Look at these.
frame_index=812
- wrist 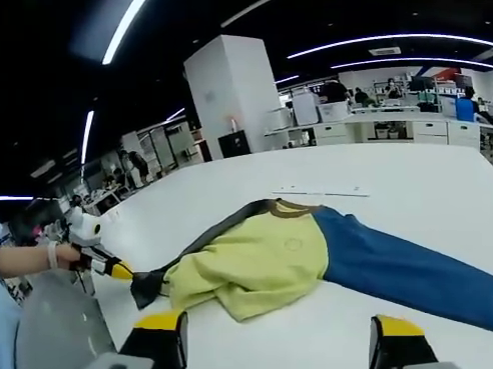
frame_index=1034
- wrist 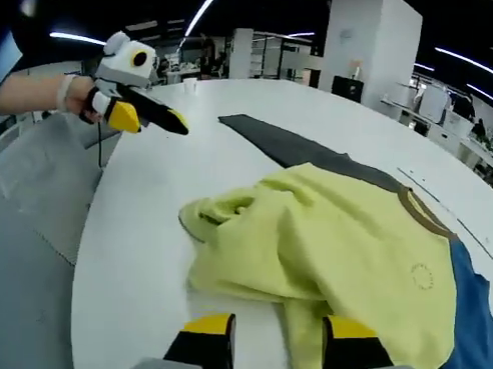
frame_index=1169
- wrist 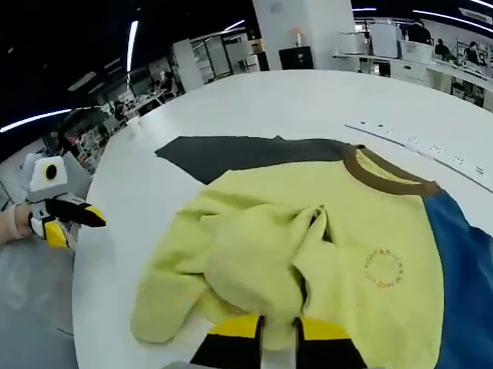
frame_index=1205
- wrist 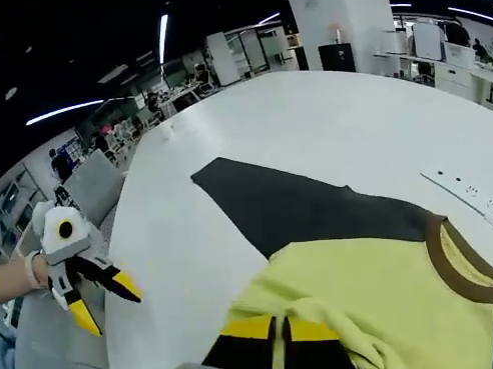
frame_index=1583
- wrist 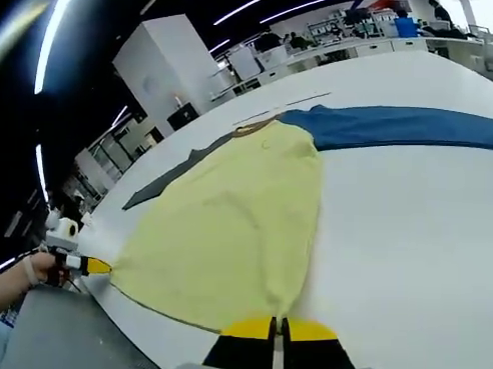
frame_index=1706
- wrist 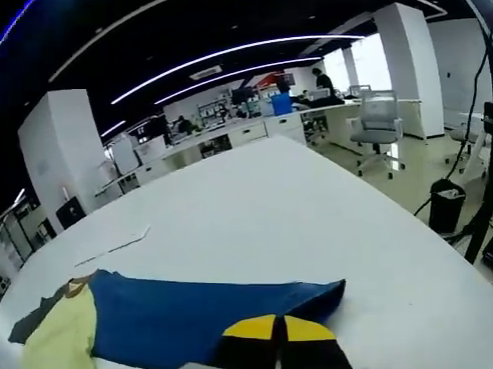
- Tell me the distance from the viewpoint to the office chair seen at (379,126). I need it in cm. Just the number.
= 190.7
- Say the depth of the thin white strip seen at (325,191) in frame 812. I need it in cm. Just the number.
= 53.7
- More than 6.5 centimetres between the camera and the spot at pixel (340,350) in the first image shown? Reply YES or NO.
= YES
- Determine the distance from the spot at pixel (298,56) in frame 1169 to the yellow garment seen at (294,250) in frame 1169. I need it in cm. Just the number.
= 268.4
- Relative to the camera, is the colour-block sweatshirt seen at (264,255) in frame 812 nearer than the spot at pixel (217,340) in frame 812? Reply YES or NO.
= NO
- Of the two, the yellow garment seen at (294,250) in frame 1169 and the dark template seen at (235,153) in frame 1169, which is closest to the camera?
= yellow garment
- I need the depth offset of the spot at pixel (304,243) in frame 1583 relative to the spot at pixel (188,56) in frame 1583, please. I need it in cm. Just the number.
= -251.8
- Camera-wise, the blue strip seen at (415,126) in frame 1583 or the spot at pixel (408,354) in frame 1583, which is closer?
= spot at pixel (408,354) in frame 1583
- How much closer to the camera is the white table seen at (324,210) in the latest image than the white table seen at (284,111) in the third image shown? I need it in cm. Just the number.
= 22.0
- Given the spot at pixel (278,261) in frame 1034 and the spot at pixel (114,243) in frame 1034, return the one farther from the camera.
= spot at pixel (114,243) in frame 1034
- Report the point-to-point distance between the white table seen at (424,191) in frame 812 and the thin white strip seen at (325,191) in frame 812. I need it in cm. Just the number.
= 26.6
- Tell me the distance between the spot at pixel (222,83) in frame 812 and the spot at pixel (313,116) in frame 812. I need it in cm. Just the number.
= 146.7
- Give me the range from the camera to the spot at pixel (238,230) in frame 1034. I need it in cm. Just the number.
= 14.0
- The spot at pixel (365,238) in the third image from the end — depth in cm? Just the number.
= 20.2
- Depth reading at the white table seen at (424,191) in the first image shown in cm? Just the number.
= 37.4
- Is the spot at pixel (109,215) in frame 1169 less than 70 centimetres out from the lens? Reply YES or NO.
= YES
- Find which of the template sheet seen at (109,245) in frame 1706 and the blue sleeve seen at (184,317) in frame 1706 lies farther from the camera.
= template sheet
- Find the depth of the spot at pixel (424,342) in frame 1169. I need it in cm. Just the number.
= 7.1
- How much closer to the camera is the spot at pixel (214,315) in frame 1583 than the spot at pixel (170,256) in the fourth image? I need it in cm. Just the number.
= 15.7
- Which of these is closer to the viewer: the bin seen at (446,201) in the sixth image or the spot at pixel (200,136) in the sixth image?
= bin seen at (446,201) in the sixth image
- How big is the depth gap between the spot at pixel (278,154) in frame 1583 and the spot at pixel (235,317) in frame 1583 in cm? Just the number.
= 16.3
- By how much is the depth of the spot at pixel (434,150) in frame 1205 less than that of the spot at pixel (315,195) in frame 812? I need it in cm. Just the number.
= 26.2
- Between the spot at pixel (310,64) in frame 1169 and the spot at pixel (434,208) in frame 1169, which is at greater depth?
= spot at pixel (310,64) in frame 1169
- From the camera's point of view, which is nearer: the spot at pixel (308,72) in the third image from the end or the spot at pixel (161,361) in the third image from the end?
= spot at pixel (161,361) in the third image from the end
